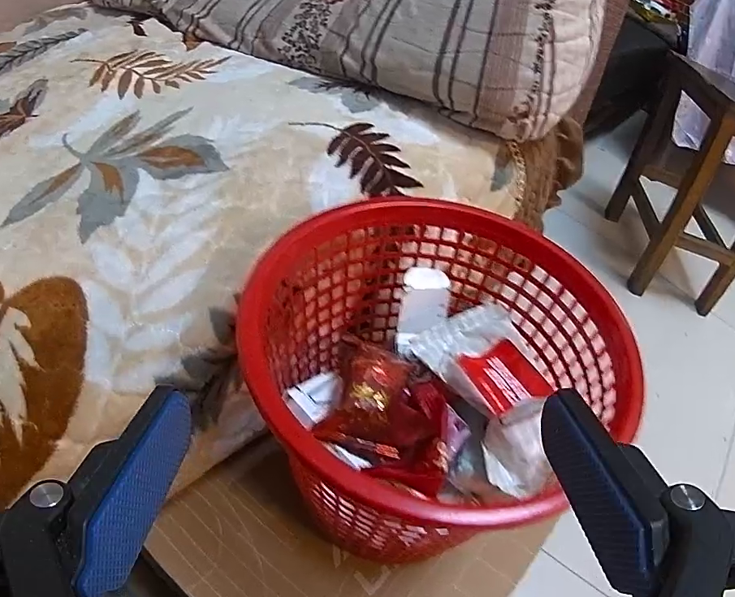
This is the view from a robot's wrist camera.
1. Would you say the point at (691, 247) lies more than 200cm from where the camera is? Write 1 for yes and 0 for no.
0
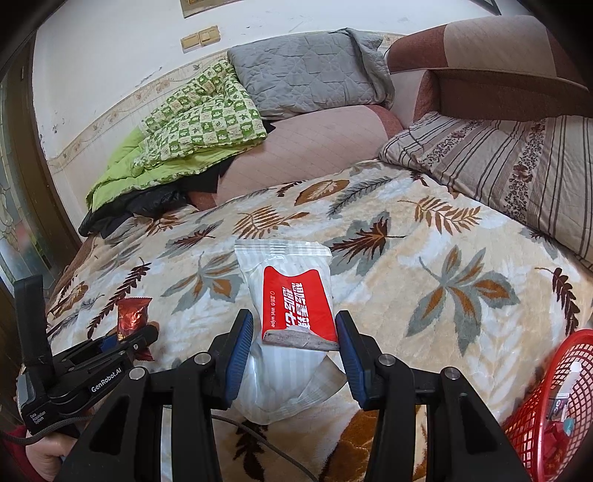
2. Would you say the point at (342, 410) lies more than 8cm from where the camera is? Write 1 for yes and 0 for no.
1
